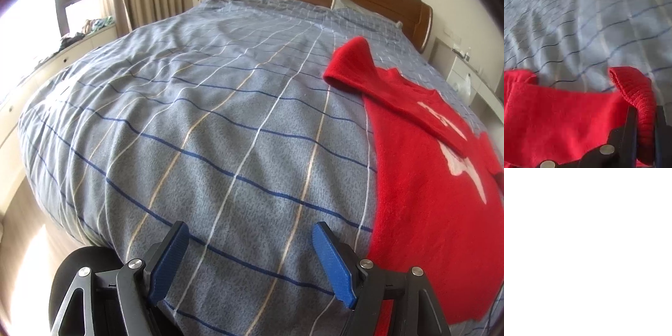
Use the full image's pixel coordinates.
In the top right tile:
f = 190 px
Q1. depth from camera for pixel column 658, row 57
[A] 11.1 centimeters
[B] 21.3 centimeters
A1. B

Q2. The sweater near column 554, row 123: more than 50 centimeters from the lens or not?
[A] Yes
[B] No
A2. B

Q3. Estimate the camera's range to pixel column 551, row 51.
[A] 36.0 centimeters
[B] 19.3 centimeters
A3. A

Q4. Which one's nearer, pixel column 564, row 2 or pixel column 592, row 60?
[A] pixel column 592, row 60
[B] pixel column 564, row 2
A4. A

Q5. How far is pixel column 542, row 120 from where the picture was taken?
[A] 50.9 centimeters
[B] 24.6 centimeters
A5. B

